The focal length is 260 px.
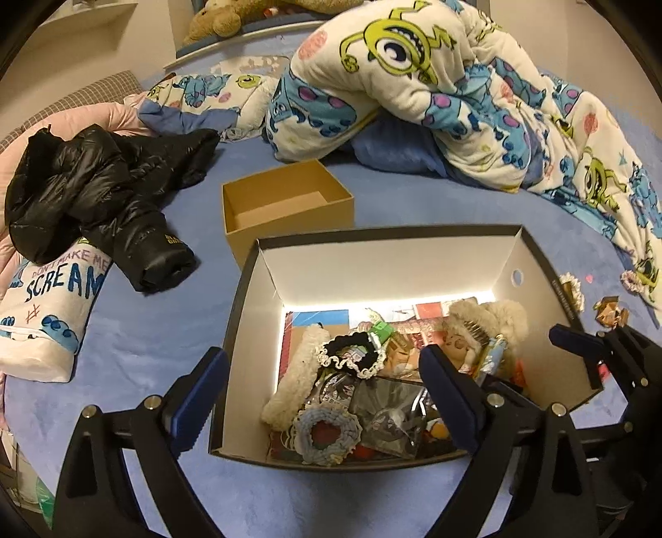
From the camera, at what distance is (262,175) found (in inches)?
17.83

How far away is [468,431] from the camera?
0.202ft

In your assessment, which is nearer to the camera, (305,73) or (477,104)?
(305,73)

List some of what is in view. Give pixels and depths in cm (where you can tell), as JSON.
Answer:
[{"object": "white pillow", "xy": [49, 298]}, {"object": "large open storage box", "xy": [413, 257], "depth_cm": 26.3}, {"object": "brown teddy", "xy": [219, 16]}, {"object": "black puffer jacket", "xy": [103, 198]}, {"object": "grey-blue crocheted scrunchie", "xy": [326, 433], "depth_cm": 19.9}, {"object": "blue bed sheet", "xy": [165, 323], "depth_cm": 32.6}]

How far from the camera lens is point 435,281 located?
0.945 ft

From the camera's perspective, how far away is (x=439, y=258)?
0.864 feet

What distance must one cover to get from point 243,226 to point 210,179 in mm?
305

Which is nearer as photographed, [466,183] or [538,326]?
[538,326]

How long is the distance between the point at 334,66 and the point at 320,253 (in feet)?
1.17

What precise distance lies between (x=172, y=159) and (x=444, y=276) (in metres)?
0.76

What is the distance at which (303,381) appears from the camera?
0.747ft

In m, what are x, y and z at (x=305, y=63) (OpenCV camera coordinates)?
(-0.037, -0.403, 0.356)

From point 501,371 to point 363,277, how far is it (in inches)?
7.67

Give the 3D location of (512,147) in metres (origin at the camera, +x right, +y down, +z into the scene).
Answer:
(0.419, -0.290, 0.396)

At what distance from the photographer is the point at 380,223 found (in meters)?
0.43

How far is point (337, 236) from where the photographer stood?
0.816ft

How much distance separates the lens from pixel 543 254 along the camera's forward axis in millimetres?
192

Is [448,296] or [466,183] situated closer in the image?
[448,296]
